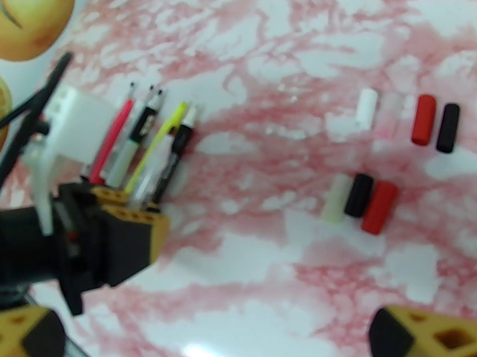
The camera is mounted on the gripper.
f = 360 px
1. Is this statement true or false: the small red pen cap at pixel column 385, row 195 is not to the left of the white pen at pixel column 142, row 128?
True.
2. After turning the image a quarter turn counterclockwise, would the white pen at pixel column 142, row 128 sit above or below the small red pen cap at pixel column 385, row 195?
Below.
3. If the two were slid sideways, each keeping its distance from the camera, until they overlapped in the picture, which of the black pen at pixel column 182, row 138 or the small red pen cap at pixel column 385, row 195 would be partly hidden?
The black pen.
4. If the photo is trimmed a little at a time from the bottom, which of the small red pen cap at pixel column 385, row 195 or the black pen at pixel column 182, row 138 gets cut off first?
The small red pen cap.
